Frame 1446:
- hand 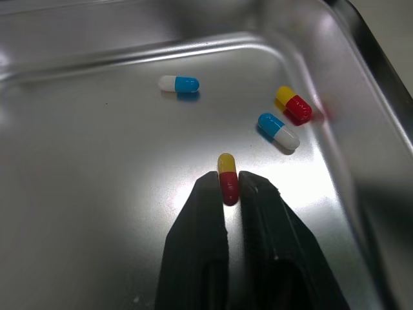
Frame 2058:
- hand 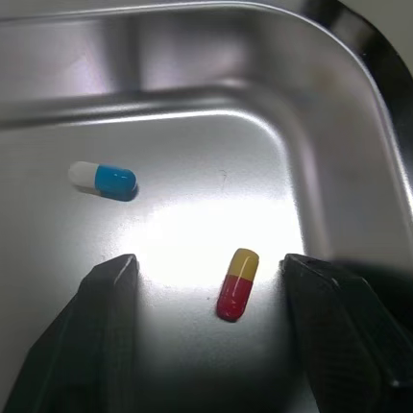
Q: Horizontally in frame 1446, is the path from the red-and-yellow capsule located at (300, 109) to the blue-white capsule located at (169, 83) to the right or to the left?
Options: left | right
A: left
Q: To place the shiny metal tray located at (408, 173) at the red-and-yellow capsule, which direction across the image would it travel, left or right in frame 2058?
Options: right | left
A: left
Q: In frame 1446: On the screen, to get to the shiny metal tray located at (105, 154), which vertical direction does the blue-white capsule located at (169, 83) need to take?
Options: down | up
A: down
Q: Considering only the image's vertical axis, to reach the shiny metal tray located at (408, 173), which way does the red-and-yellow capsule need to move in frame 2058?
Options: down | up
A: up
